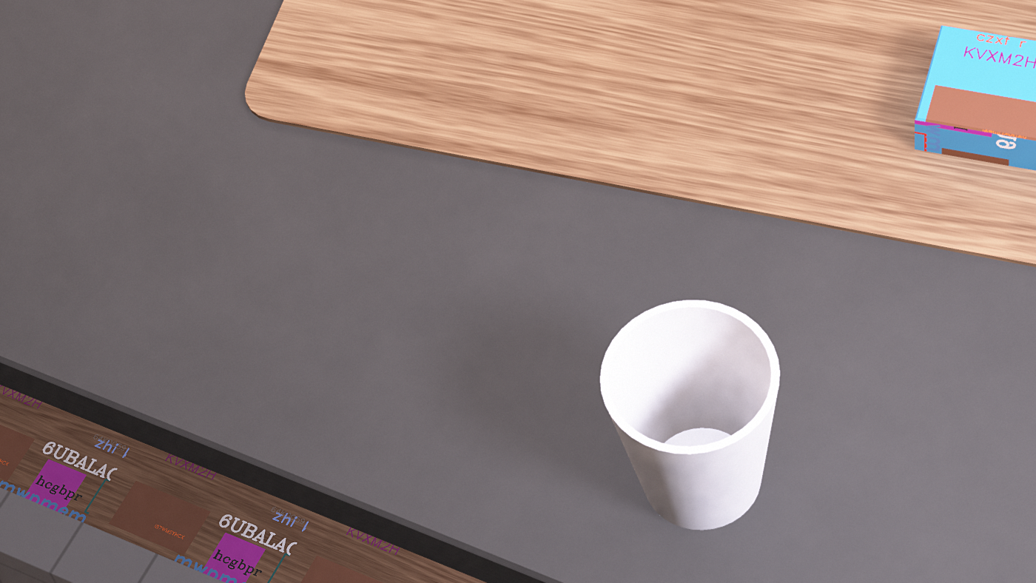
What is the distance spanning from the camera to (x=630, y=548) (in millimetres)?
1097

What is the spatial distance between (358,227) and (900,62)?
9.72 inches

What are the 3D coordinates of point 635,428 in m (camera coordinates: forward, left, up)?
(1.087, -0.046, -0.054)

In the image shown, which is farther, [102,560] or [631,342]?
[631,342]

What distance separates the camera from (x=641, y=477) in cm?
107.4

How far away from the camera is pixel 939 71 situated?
1175 millimetres

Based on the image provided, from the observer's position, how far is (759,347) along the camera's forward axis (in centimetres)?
105.3

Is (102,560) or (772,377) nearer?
(102,560)

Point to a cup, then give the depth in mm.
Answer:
[693,402], 1105 mm

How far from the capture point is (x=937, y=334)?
3.720 feet

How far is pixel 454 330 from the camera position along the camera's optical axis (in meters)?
1.16

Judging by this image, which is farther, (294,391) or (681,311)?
(294,391)

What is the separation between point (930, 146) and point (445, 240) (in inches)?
8.29

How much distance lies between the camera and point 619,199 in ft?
3.90

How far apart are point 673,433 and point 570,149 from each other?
15.3cm

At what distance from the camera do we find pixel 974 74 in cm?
117.2

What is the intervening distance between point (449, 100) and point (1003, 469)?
30.0 cm

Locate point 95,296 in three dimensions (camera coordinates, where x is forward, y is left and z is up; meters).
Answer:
(1.193, 0.182, -0.002)
